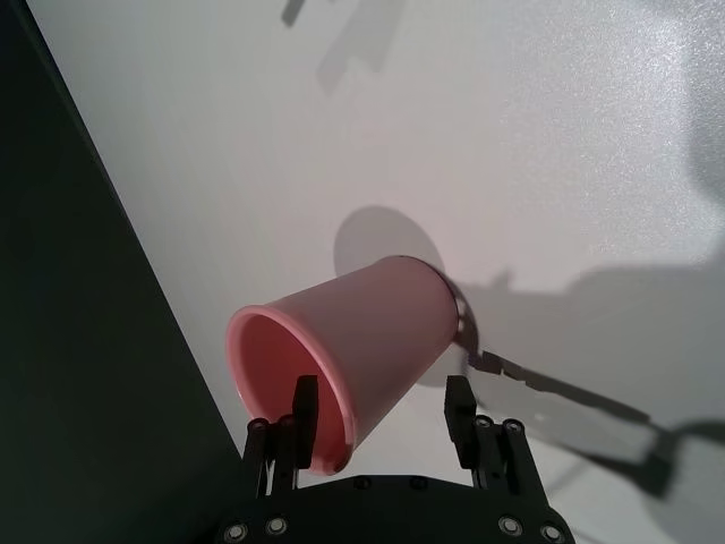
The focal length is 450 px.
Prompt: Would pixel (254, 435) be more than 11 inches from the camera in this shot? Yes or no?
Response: No

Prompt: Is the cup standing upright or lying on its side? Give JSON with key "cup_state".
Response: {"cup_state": "lying on its side"}

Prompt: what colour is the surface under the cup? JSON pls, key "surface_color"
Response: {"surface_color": "white"}

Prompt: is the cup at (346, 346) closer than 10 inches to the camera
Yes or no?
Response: Yes

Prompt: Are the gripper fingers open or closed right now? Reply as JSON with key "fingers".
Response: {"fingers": "open"}

